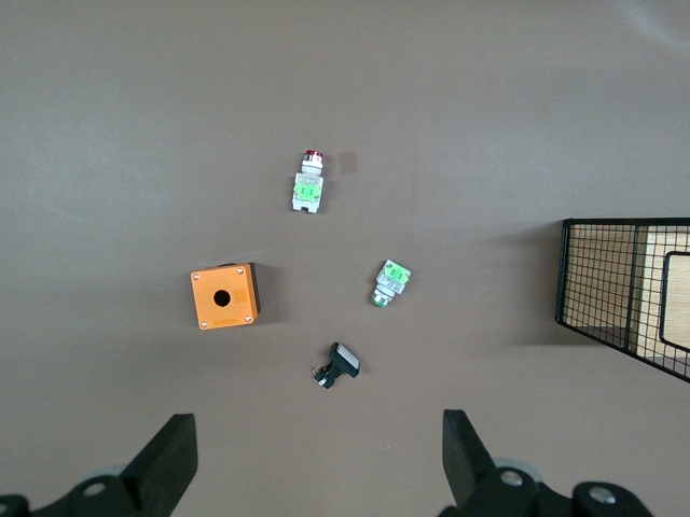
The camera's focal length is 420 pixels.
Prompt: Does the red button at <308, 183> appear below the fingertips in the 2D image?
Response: No.

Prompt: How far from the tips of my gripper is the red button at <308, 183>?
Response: Approximately 17.4 in.

